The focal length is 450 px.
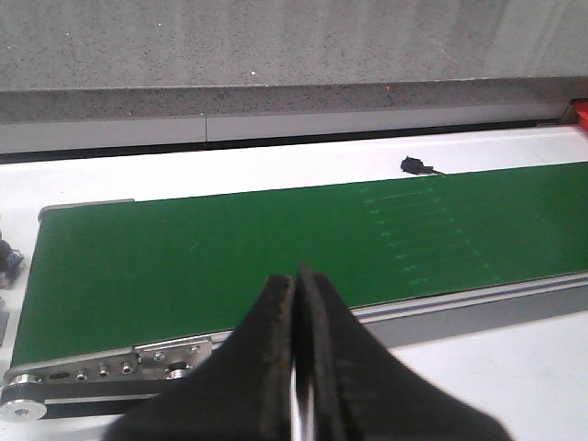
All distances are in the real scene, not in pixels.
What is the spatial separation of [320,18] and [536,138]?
0.394m

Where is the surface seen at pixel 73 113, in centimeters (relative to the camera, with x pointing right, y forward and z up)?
(-25.6, 52.3, 10.0)

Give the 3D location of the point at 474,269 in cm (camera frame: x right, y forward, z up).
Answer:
(15.6, 39.4, -6.0)

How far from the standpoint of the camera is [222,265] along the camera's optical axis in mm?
373

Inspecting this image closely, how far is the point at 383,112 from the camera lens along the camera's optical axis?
0.644 metres

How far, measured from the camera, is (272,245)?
0.394m

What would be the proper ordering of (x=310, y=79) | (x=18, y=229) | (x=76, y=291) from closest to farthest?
1. (x=76, y=291)
2. (x=18, y=229)
3. (x=310, y=79)

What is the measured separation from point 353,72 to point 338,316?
555mm

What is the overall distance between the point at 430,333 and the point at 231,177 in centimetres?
29.6

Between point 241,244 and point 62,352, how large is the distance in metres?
0.153

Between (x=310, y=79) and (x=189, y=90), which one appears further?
(x=310, y=79)

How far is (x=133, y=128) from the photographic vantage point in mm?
563

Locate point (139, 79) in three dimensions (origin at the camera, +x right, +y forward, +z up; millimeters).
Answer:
(-183, 534, 142)

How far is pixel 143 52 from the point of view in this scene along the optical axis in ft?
1.923

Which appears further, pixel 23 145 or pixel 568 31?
pixel 568 31

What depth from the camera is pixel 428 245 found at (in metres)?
0.411

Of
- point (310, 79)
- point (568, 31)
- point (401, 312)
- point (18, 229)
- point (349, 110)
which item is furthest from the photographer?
point (568, 31)

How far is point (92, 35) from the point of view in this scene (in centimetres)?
60.7

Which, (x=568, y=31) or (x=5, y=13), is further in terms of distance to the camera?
(x=568, y=31)

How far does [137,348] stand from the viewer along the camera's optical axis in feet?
1.021

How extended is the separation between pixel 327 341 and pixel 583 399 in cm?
41.5

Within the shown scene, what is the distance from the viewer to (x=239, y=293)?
35.4 centimetres

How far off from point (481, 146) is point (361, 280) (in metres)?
0.406
